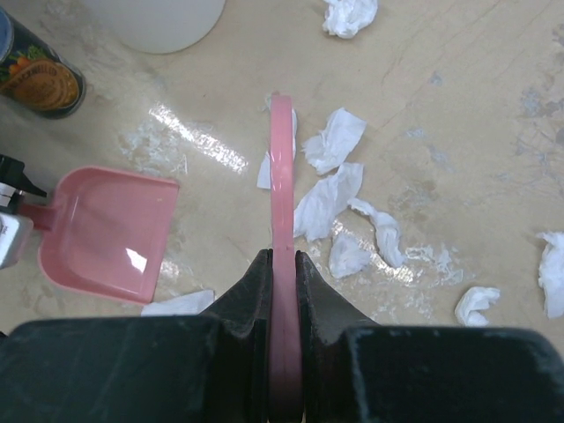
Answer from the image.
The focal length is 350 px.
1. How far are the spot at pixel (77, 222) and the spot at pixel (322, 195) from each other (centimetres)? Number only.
28.9
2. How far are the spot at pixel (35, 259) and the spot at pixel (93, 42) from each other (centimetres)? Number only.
27.5
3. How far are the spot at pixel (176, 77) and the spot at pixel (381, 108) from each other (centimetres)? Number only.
24.7
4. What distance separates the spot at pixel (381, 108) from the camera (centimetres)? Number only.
40.0
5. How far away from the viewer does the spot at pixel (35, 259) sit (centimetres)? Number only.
40.4
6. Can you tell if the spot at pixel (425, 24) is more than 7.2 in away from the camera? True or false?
True.
